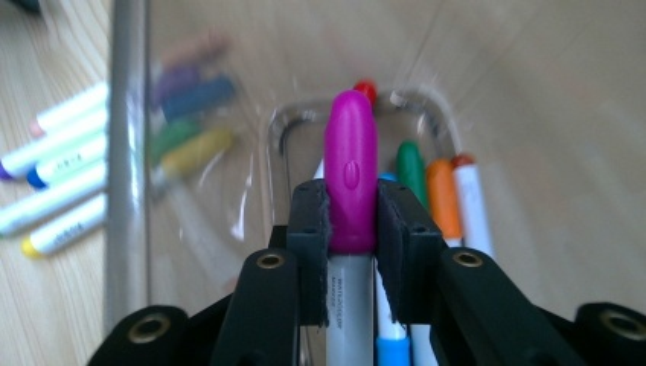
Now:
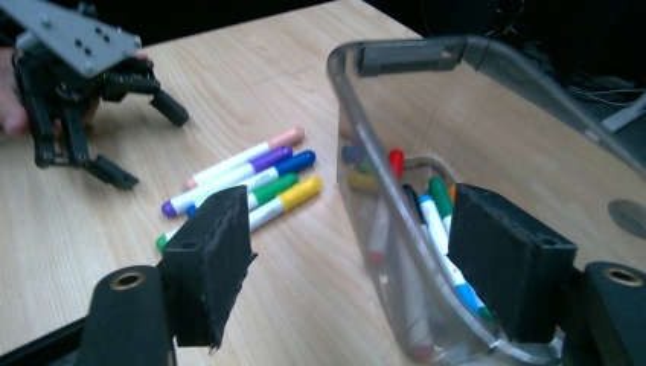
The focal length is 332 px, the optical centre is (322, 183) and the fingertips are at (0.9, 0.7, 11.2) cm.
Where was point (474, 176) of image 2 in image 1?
[490, 134]
